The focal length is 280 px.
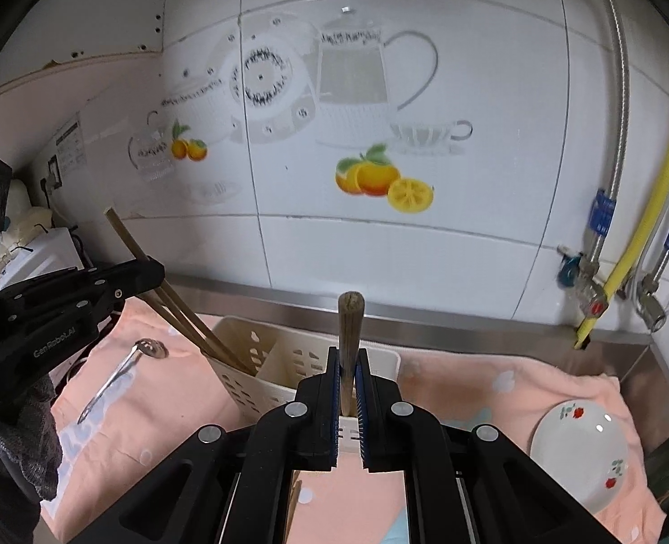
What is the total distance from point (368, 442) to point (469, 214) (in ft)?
0.83

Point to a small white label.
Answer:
[70,145]

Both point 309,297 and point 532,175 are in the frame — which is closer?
point 532,175

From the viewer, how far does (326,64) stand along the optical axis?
0.21 m

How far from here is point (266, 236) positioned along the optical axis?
1.112 feet

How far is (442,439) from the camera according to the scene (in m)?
0.06

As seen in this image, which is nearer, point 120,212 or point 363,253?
point 363,253

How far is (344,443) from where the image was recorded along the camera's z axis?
10.50 inches

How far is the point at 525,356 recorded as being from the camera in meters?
0.30

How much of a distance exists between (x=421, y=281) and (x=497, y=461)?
0.28 m

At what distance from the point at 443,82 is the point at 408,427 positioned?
260mm

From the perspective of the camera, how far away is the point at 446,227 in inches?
10.66

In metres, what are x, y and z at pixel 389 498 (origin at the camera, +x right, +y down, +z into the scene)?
(0.061, 0.256, 0.233)

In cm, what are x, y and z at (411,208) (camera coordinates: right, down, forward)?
(7.9, -6.5, 27.1)

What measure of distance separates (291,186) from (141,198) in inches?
10.88

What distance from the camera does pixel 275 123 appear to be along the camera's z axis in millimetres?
256

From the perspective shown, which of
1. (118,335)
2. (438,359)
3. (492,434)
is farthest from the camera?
(118,335)

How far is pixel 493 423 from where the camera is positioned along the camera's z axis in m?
0.29
